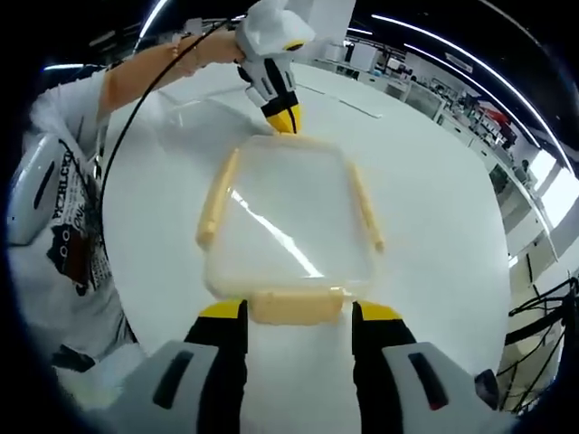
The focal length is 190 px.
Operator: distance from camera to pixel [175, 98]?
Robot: I'd say 14.4 in.
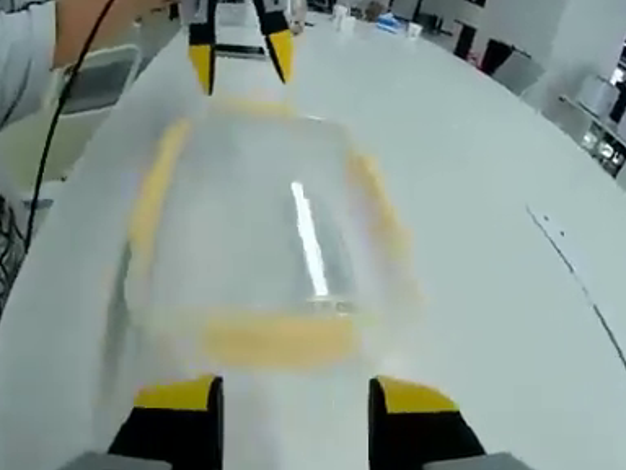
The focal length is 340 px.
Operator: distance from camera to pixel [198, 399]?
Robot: I'd say 3.5 in.
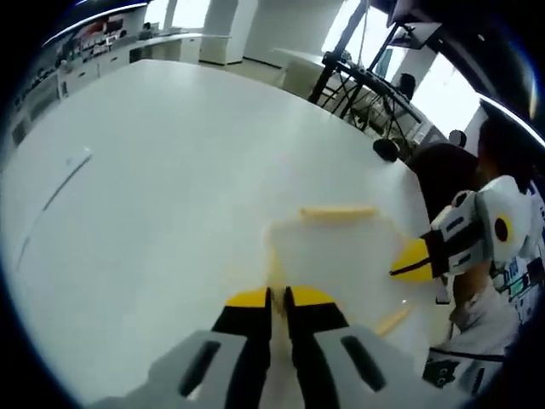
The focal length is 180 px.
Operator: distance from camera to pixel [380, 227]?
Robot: I'd say 8.6 in.
